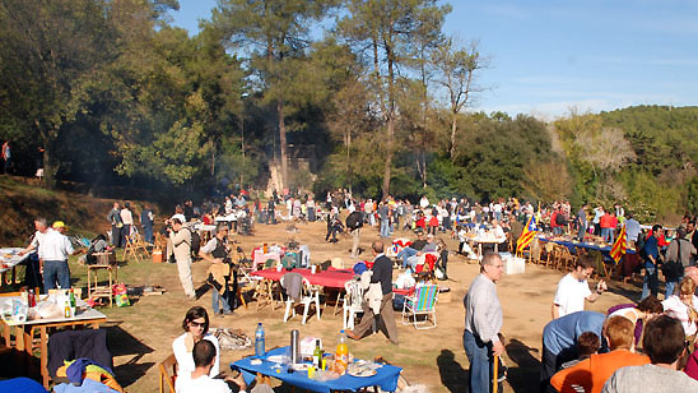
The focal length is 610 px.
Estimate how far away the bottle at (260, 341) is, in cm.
565.0
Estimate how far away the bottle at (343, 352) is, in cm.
527.6
